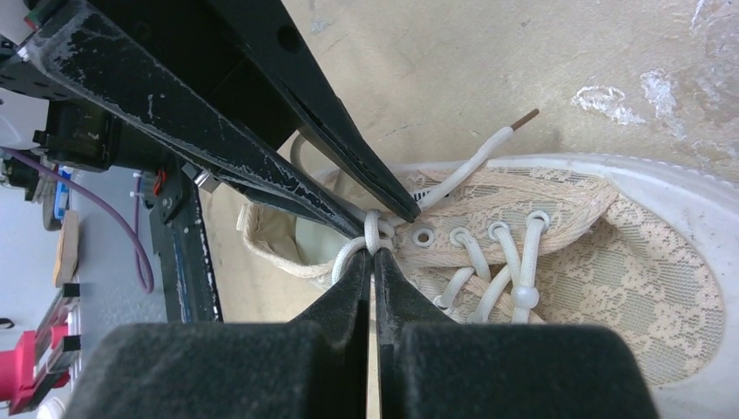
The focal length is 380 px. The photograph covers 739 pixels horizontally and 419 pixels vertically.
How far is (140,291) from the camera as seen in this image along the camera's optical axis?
1.741ft

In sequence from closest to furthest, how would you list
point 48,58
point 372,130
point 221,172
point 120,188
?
point 48,58, point 221,172, point 372,130, point 120,188

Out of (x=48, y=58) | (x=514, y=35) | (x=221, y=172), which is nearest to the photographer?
(x=48, y=58)

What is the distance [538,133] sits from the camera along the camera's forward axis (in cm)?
19.3

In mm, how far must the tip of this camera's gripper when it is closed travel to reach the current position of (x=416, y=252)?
22

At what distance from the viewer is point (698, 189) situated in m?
0.112

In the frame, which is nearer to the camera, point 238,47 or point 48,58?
point 48,58

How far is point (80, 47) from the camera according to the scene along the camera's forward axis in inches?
3.86

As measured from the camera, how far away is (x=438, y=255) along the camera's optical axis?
158 mm

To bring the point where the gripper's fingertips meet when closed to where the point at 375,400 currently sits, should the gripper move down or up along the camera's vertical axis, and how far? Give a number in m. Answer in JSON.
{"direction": "down", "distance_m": 0.027}

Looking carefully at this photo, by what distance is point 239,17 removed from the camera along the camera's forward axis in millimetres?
116

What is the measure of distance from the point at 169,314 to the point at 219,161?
1.345 ft

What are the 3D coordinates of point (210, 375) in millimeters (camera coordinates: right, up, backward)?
(-14, -13, -32)

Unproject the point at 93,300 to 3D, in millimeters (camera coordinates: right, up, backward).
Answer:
(-512, -153, -677)

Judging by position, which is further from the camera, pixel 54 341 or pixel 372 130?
pixel 54 341

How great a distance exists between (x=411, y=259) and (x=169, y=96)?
0.107m

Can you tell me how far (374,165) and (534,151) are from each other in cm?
9.7

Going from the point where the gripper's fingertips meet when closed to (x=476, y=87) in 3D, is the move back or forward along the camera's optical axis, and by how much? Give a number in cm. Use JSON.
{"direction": "forward", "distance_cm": 7.0}

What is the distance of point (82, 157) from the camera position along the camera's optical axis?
0.415m

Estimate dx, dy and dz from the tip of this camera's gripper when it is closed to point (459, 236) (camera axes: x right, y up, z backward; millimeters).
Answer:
(36, 7, -6)

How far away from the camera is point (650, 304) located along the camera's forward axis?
0.124 meters

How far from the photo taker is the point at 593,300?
0.138 m

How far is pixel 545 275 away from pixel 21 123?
1.573 ft

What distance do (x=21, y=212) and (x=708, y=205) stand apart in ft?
9.838

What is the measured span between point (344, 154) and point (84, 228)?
0.867 m

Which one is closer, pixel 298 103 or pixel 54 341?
pixel 298 103

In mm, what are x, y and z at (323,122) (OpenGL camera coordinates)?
(-19, 33, -134)
